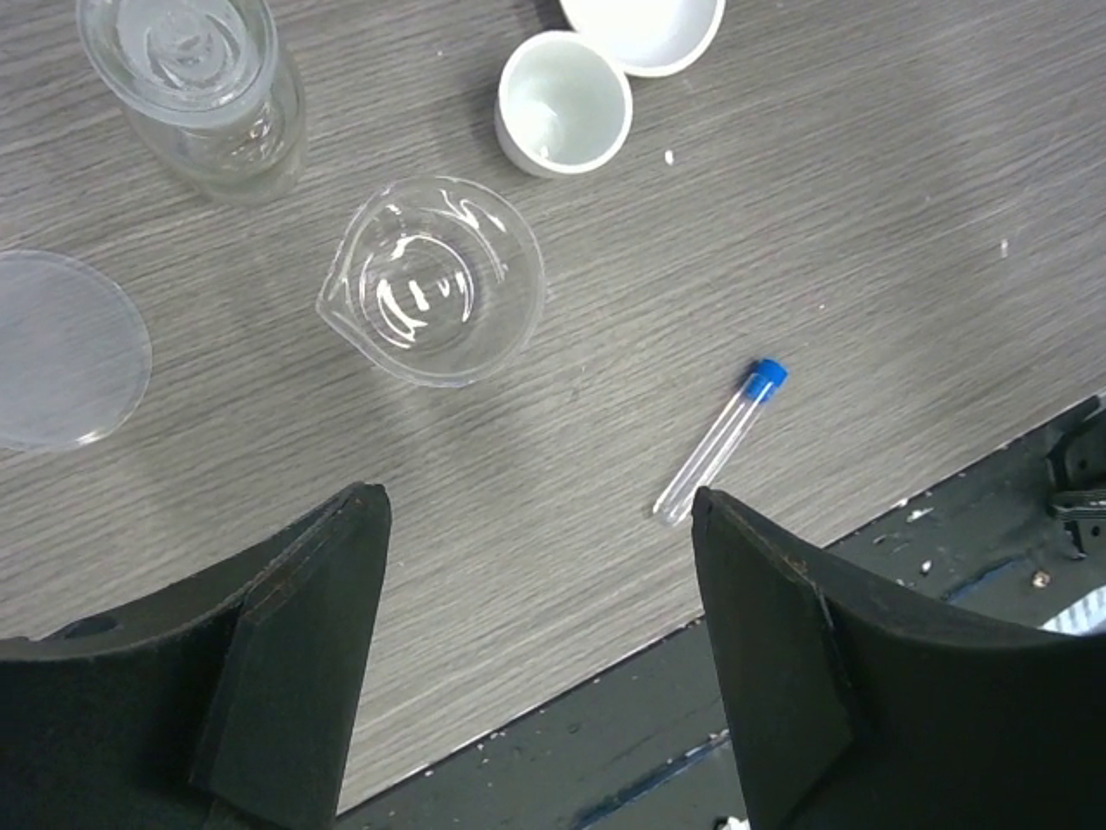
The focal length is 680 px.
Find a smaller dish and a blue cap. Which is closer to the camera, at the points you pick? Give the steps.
Smaller dish: at (436, 280), depth ~ 25.0 cm
Blue cap: at (769, 372), depth ~ 28.7 cm
Depths: 25.0 < 28.7
Answer: smaller dish
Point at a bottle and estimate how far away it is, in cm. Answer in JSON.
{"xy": [201, 76], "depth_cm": 14.7}
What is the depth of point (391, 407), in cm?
25.1
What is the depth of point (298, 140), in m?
0.198
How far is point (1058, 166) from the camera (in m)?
0.335
